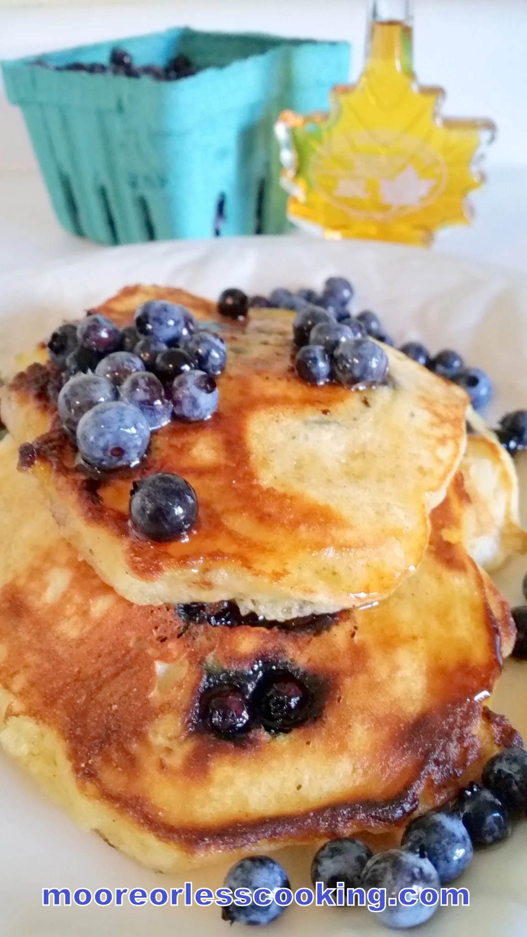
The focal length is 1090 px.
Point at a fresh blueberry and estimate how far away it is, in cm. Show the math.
Pixel: (400, 879)
Opposite edges: (388, 849), (416, 926)
Span in the image = √((416 − 388)² + (926 − 849)²) = 82 px
Actual span ≈ 1.3 cm
Depth = focal length × actual span ÷ span in the image = 1090 × 1.3 ÷ 82 = 17.3 cm
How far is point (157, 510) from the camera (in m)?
0.18
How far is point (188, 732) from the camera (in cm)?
18.6
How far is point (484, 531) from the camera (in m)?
0.23
